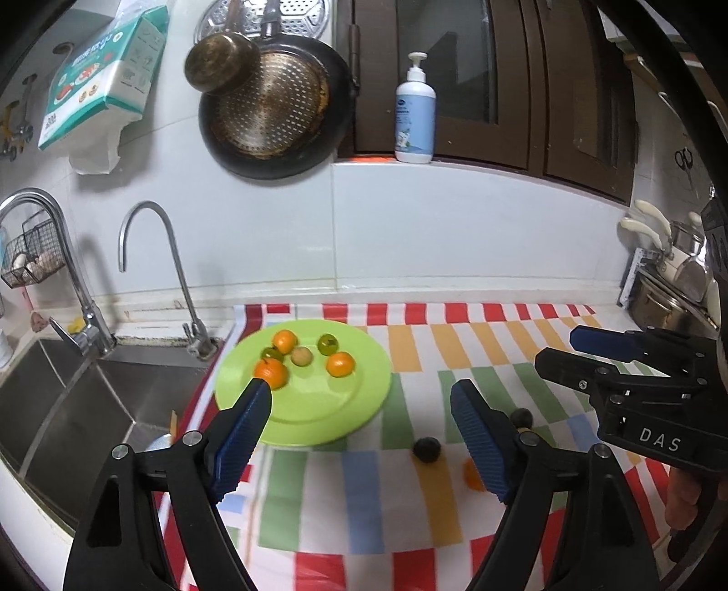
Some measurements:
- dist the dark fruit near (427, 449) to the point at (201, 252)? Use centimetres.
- 44.5 centimetres.
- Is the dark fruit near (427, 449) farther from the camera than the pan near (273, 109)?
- No.
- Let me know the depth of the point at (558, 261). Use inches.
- 18.1 inches.
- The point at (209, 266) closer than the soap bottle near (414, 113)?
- No.
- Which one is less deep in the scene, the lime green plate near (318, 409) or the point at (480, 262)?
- The lime green plate near (318, 409).
